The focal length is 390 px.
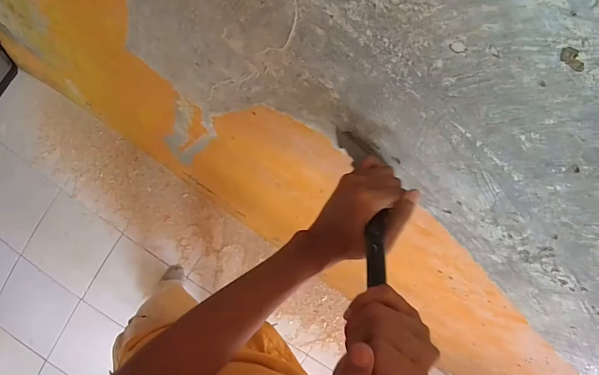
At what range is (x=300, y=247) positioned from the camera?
42.2 centimetres

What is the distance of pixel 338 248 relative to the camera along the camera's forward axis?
1.329 feet

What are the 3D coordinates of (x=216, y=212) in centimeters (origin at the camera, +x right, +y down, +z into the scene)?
(-31.3, 9.2, 145.2)

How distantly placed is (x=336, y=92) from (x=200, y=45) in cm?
19.3

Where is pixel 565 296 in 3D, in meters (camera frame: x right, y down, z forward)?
(0.370, 0.127, 0.425)

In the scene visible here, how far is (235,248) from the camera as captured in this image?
59.42 inches

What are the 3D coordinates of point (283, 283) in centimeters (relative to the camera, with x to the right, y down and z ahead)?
(-1.7, 9.9, 39.4)

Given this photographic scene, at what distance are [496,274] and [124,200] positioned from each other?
1.252 m

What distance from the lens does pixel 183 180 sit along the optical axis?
1.387 meters

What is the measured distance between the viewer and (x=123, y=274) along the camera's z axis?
1306 millimetres

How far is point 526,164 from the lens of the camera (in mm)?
301

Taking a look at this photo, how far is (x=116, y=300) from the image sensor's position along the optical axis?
1.286 m

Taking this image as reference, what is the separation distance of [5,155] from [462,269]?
1535mm

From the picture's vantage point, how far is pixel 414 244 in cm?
64.5

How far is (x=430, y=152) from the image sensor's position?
0.392m
